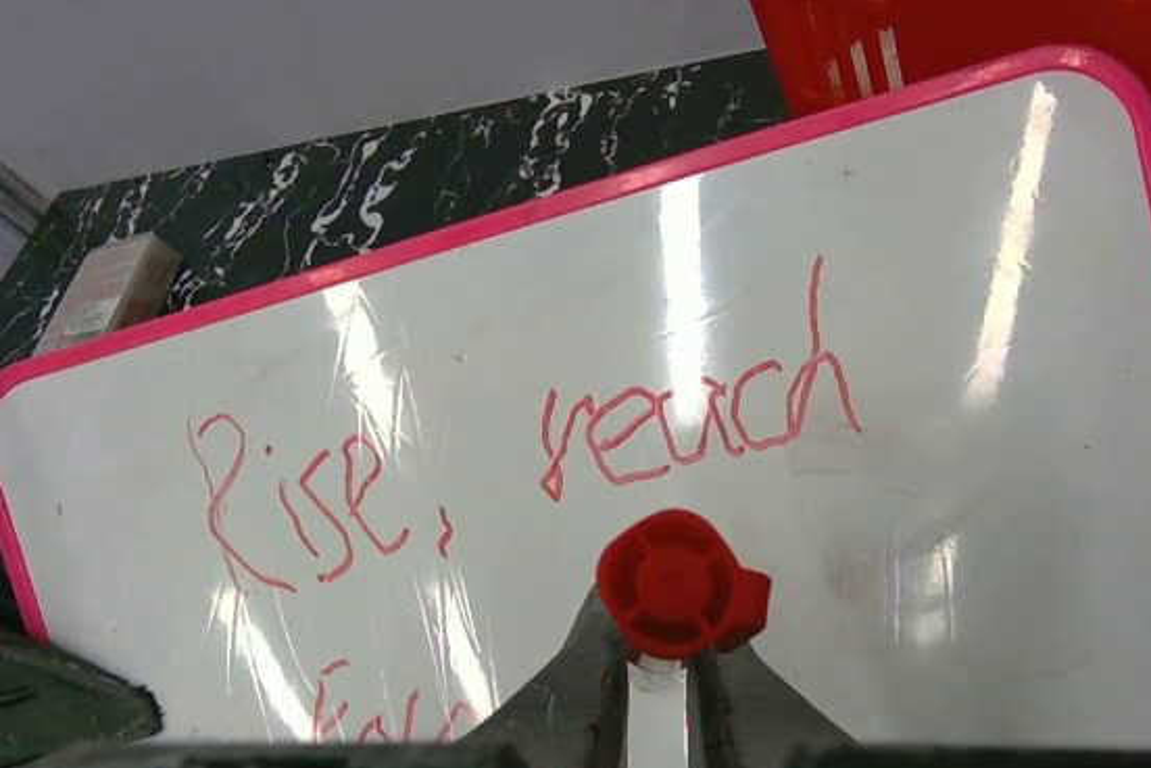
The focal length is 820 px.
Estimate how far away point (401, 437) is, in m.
0.234
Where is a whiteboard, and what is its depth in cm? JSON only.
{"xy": [883, 332], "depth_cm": 21.0}
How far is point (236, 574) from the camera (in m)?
0.246
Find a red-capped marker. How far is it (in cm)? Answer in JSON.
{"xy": [678, 593], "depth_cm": 8.6}
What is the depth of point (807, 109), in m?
0.323
